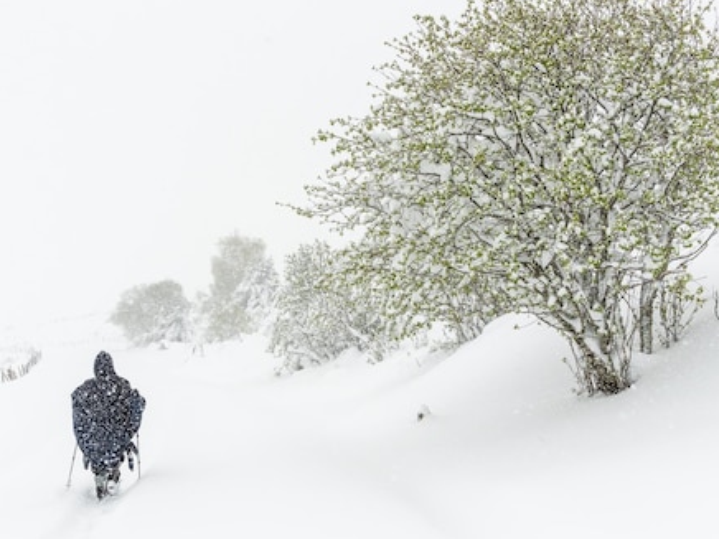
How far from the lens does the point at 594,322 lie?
940 cm

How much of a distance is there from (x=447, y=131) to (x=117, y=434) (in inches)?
291

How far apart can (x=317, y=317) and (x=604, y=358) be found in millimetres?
18747

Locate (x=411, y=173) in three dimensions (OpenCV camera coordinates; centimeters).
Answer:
(74, -138, 916)

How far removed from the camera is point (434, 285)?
917 centimetres

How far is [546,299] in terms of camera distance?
29.6 ft

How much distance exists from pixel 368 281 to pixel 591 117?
3893 millimetres

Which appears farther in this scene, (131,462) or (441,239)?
(131,462)

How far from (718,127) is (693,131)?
2.30ft

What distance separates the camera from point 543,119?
8723 mm

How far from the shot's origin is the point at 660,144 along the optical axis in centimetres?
871

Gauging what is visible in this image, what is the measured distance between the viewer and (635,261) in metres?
8.65

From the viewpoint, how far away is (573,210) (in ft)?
27.3

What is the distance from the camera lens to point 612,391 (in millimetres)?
9867

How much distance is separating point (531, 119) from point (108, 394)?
8.43m

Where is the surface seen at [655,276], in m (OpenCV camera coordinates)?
(3.94, 0.08, 8.82)

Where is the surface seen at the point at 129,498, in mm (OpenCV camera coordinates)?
(-3714, 3708, 9945)

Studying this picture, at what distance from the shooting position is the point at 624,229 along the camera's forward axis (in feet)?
25.0

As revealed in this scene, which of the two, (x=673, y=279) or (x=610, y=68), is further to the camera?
(x=673, y=279)

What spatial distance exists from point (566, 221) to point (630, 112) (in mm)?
1716
